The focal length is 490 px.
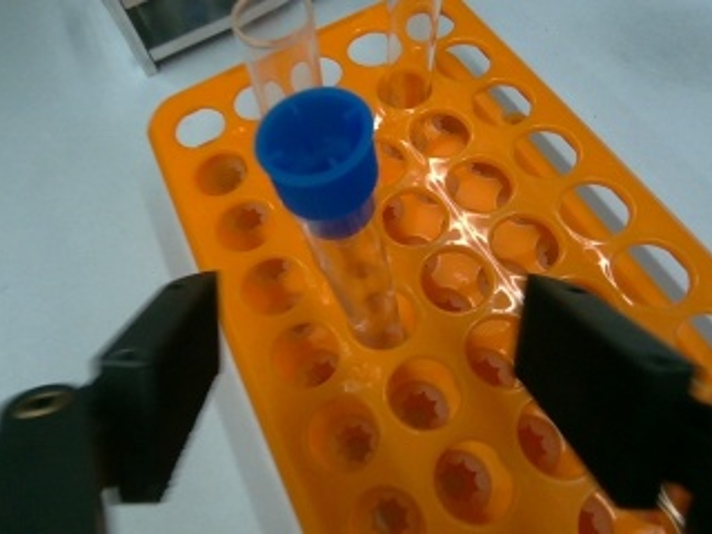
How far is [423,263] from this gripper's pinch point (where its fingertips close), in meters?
0.030

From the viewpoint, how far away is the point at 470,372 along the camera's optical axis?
4.84 inches

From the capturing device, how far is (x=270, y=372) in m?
0.125

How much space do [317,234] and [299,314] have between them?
58 millimetres

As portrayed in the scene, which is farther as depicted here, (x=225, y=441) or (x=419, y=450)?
(x=225, y=441)

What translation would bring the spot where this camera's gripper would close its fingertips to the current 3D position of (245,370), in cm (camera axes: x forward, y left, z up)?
(1.4, 3.0, -2.1)

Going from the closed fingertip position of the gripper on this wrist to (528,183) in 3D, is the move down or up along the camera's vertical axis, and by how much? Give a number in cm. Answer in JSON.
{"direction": "up", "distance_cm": 3.1}

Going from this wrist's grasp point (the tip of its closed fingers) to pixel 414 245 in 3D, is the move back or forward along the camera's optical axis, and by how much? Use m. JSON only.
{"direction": "forward", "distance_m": 0.030}

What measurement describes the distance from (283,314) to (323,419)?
0.097ft

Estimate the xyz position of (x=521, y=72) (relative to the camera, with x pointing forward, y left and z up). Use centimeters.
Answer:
(16.2, -5.4, 6.4)

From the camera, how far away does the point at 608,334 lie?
0.073 meters

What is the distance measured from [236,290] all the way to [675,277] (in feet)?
0.508

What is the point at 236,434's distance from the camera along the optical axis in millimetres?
166

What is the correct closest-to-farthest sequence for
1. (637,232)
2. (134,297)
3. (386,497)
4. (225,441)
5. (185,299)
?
1. (185,299)
2. (386,497)
3. (637,232)
4. (225,441)
5. (134,297)

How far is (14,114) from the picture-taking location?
23.8 cm

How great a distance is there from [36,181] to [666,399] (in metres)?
0.253

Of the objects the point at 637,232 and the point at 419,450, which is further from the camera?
the point at 637,232

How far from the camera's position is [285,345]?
13.0 centimetres

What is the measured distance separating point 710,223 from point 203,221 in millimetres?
184

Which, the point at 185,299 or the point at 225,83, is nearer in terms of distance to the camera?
the point at 185,299

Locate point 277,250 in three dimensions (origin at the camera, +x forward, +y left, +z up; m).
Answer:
(0.140, 0.023, 0.005)

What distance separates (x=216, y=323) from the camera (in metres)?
0.091

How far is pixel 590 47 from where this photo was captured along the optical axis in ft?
0.758

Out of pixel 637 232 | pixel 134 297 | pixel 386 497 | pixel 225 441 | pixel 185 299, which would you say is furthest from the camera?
pixel 134 297

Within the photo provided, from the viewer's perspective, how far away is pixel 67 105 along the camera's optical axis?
0.238 meters

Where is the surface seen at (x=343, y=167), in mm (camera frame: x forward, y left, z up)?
(62, 2, 13)
